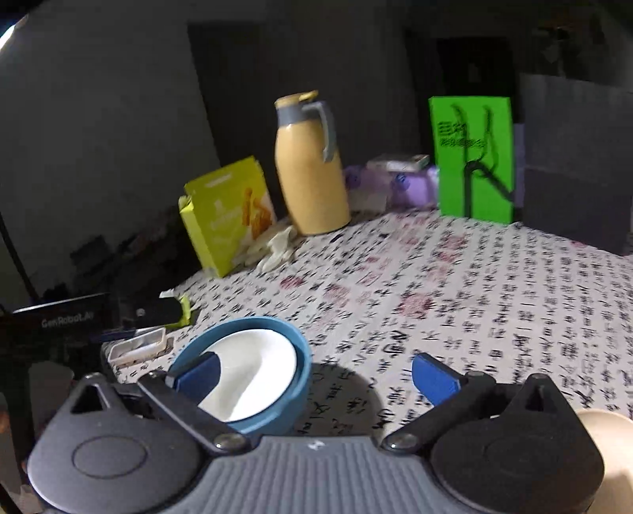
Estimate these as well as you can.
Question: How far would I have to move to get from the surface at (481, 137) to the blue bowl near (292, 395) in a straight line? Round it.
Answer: About 59 centimetres.

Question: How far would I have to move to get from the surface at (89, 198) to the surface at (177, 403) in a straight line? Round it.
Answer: About 252 centimetres.

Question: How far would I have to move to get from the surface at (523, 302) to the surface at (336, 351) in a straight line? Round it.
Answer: About 27 centimetres.

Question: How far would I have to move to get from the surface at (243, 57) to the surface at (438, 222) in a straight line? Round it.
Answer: About 292 centimetres.

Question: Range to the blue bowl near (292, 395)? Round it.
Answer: About 23 centimetres.

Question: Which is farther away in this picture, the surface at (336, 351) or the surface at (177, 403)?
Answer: The surface at (336, 351).

